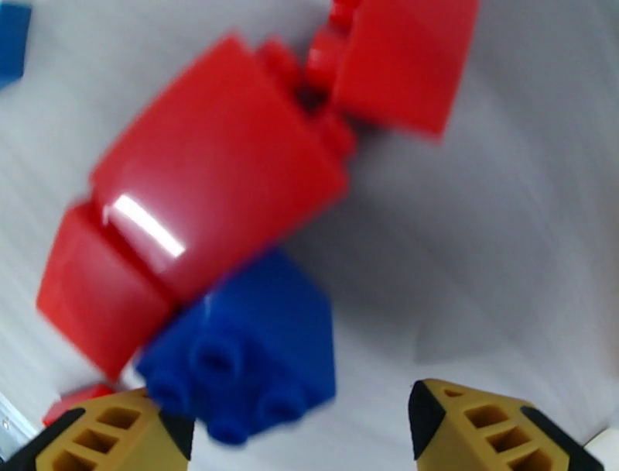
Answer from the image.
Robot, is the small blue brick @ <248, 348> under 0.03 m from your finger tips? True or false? false
